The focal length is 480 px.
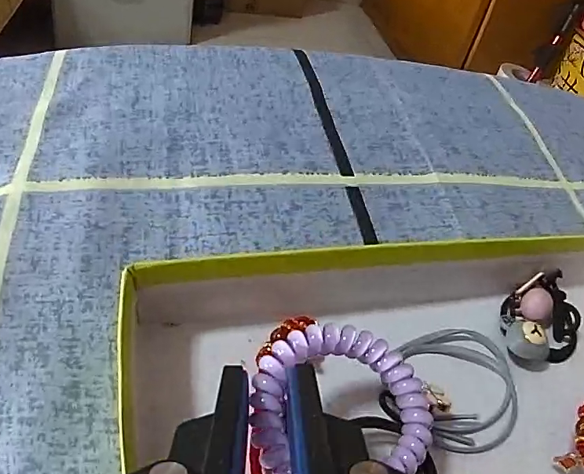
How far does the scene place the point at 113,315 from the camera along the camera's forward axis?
0.162 m

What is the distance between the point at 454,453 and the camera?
14.9 centimetres

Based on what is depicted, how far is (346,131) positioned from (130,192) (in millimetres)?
119

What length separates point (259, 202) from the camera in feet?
0.691

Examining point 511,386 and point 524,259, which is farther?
point 524,259

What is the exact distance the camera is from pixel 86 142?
0.216 meters

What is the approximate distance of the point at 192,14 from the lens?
1294 mm

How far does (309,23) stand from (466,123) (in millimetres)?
1346

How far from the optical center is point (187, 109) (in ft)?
0.806

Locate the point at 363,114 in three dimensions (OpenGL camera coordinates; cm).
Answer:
(4.1, 7.0, -26.9)

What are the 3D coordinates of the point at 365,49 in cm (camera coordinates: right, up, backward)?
(23.5, 59.1, -142.8)

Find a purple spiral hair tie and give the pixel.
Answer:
(352, 344)

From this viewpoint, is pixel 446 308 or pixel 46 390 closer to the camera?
pixel 46 390

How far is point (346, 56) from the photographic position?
310 millimetres

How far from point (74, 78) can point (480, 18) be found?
96.9cm

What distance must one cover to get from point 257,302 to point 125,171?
0.094 meters

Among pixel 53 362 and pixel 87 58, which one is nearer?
pixel 53 362

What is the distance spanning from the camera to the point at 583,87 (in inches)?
35.68
